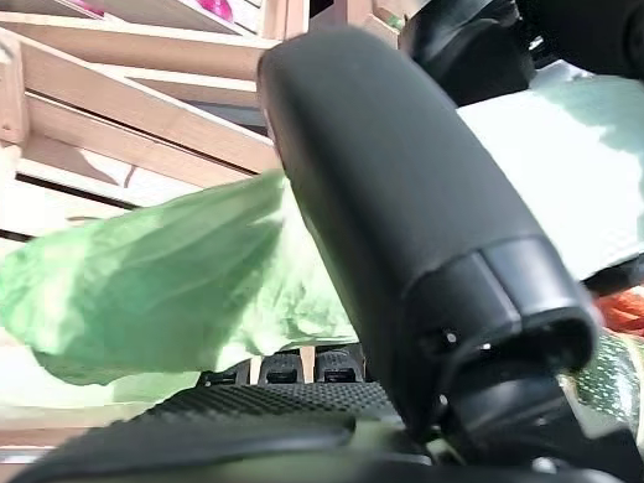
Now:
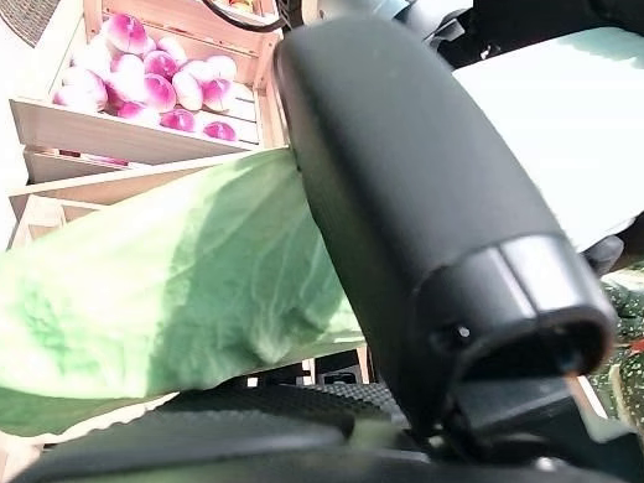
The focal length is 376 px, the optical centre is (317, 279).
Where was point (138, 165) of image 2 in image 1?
[114, 18]
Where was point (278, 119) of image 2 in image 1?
[283, 11]
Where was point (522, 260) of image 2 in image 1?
moved
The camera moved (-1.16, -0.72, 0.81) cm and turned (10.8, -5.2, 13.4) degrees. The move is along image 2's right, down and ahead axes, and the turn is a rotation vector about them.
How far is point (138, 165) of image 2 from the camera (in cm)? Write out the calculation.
In image 1: (114, 18)
Lens distortion: small
Without the rotation = (114, 18) rotated by (-10.8, 5.2, -13.4) degrees = (132, 162)
Parallax in x = 132 - 138 = -6 px, too small to triangulate
Estimated depth ≈ 51.3 cm
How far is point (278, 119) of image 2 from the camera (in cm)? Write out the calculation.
In image 1: (283, 11)
Lens distortion: small
Without the rotation = (283, 11) rotated by (-10.8, 5.2, -13.4) degrees = (272, 117)
Parallax in x = 272 - 278 = -6 px, too small to triangulate
Estimated depth ≈ 76.5 cm
